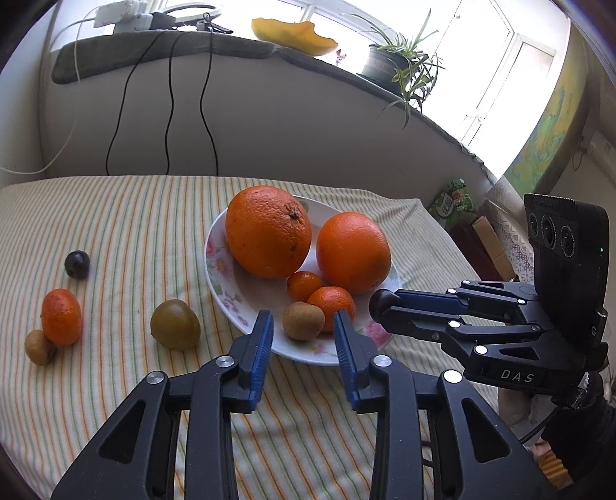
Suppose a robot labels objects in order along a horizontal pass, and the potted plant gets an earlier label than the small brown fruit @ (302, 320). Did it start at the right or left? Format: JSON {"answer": "right"}
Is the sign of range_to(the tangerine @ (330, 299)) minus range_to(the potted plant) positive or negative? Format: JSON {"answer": "negative"}
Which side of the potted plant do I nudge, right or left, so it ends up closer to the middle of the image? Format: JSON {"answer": "right"}
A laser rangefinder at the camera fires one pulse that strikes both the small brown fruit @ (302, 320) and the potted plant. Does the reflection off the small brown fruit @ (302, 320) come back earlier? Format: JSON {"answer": "yes"}
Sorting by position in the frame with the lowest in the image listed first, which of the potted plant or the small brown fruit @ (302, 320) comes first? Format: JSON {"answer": "the small brown fruit"}
